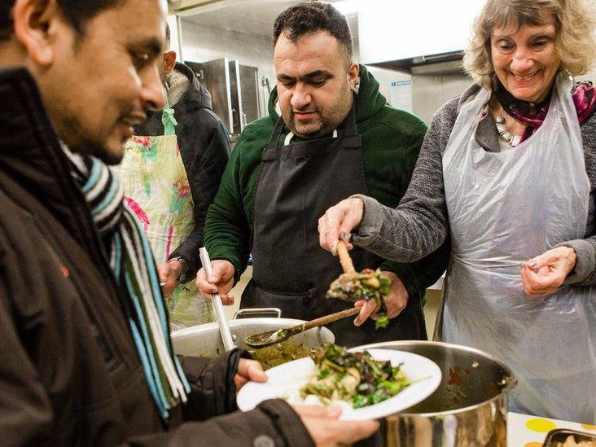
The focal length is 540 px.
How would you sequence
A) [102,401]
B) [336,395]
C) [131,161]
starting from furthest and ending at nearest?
[131,161]
[336,395]
[102,401]

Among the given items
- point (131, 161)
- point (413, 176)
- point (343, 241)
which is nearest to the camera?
point (343, 241)

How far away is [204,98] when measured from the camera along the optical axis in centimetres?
188

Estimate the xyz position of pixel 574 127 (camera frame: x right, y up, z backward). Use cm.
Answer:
(61, 21, -118)

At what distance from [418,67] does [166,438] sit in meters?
3.15

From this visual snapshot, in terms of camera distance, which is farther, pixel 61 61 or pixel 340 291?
pixel 340 291

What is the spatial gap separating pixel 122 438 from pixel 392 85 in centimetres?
330

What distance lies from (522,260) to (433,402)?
0.41m

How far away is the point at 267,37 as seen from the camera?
152 inches

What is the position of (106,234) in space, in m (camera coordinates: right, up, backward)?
(-0.26, -0.02, -0.72)

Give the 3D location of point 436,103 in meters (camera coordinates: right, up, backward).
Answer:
(0.91, 0.78, -3.50)

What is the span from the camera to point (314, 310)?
1.45 meters

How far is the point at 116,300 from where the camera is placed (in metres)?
0.65

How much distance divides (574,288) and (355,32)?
297cm

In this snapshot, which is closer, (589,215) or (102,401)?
(102,401)

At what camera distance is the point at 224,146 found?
74.1 inches

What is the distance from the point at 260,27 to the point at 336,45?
8.18ft

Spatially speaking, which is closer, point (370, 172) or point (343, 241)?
point (343, 241)

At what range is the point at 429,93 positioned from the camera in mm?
3492

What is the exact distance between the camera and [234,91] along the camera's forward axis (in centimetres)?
349

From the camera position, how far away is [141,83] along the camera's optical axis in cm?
64

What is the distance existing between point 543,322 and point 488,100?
551 mm

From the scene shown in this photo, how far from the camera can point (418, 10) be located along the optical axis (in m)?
2.85
